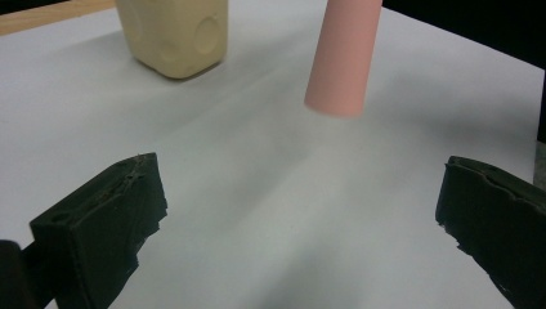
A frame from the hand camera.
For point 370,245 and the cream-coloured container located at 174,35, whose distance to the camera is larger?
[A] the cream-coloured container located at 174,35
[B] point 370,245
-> [A] the cream-coloured container located at 174,35
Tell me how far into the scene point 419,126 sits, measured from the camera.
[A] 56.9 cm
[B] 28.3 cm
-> [B] 28.3 cm
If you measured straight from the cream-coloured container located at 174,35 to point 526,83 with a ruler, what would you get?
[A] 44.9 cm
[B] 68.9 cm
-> [A] 44.9 cm
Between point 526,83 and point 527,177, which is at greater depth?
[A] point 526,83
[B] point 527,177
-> [A] point 526,83
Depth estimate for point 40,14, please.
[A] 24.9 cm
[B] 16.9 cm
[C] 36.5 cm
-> [C] 36.5 cm
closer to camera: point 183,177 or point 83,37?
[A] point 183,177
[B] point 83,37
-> [A] point 183,177
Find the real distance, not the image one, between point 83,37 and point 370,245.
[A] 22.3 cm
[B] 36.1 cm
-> [B] 36.1 cm
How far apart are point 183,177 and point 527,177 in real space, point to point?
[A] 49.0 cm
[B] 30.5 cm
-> [B] 30.5 cm
